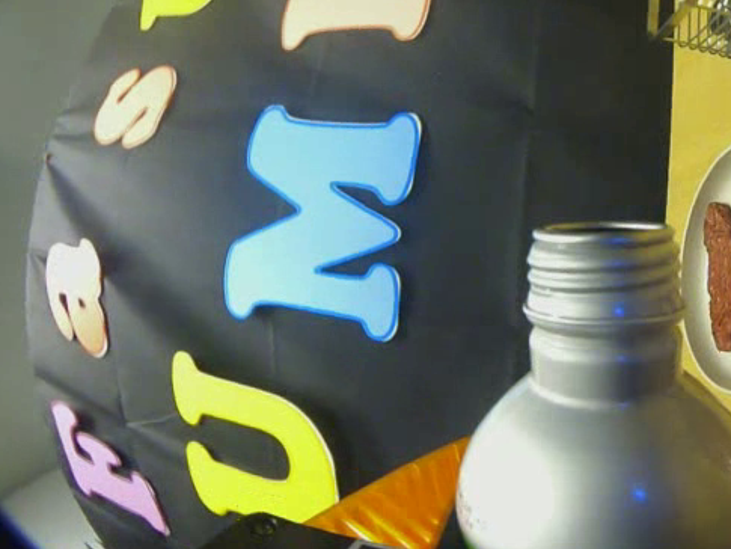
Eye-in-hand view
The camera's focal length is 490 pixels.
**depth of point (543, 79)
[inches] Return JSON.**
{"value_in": 23.3}

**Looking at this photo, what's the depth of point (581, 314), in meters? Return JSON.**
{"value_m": 0.079}

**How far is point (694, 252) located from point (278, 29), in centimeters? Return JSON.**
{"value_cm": 76.0}

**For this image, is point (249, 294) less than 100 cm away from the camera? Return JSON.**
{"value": true}

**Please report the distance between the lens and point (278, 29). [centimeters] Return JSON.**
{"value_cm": 75.7}

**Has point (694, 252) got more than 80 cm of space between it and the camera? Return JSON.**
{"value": false}

